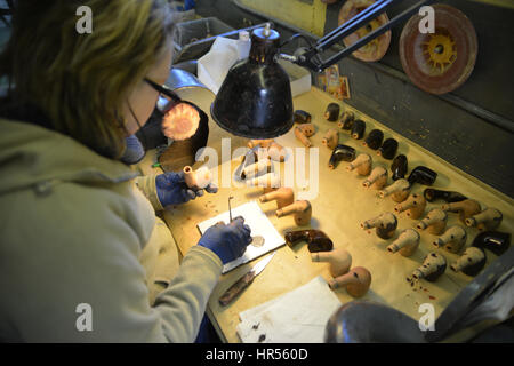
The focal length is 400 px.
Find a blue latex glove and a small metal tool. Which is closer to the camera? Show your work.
Blue latex glove: pixel (177, 189), depth: about 101.1 cm
Small metal tool: pixel (245, 281), depth: about 86.7 cm
Comparison: 86.7 < 101.1
Answer: small metal tool
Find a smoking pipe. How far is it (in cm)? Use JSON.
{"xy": [311, 239], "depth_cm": 93.6}
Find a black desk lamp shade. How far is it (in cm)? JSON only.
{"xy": [256, 93], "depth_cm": 65.4}
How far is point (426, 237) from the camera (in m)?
0.980
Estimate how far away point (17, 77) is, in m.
0.571
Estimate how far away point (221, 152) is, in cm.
117.7
